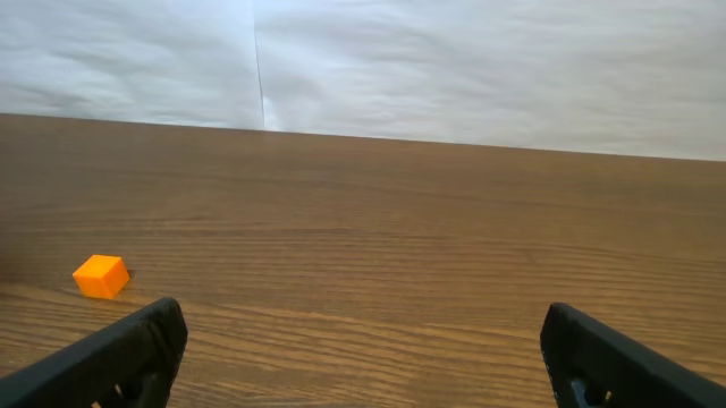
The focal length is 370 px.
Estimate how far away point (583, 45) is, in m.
0.528
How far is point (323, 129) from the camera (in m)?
0.642
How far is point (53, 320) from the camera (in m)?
0.301
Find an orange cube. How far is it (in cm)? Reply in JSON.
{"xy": [102, 273], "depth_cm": 31.1}
